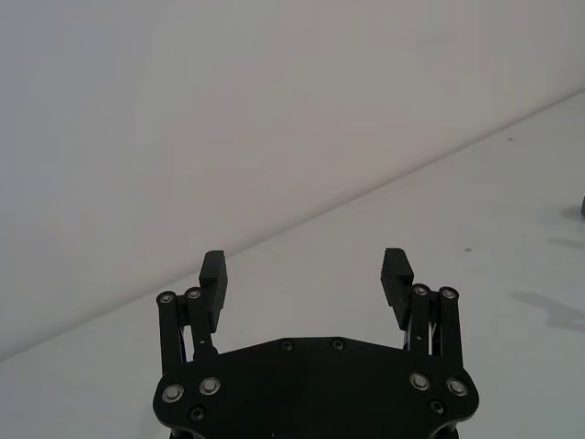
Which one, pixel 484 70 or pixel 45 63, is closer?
pixel 45 63

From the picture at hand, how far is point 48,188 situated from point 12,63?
98mm

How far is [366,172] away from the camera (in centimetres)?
47.1

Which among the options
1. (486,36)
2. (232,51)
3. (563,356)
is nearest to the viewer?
(563,356)

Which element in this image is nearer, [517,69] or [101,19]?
[101,19]

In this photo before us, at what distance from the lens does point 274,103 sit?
370mm

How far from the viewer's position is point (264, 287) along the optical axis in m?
0.355

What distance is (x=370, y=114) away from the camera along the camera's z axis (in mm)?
432

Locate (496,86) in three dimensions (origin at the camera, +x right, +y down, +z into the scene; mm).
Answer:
(293, -192, 517)

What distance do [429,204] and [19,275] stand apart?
0.420 m

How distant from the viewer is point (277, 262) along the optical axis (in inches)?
15.18

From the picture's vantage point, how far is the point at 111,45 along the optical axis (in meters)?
0.283

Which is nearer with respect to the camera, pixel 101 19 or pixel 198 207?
pixel 101 19

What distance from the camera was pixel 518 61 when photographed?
51.7cm

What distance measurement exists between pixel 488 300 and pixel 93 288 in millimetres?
368

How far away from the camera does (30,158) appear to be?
0.956 ft

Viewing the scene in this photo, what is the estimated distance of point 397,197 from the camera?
1.457ft

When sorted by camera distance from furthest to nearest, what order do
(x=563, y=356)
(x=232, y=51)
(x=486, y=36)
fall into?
1. (x=486, y=36)
2. (x=232, y=51)
3. (x=563, y=356)

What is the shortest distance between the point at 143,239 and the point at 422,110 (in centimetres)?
37.2

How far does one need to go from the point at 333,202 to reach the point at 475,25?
0.926ft

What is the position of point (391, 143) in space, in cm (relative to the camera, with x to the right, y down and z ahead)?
(12.8, -9.9, 46.7)

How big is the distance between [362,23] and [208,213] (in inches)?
10.10

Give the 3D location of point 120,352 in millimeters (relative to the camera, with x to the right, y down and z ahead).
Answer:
(-162, 125, 338)
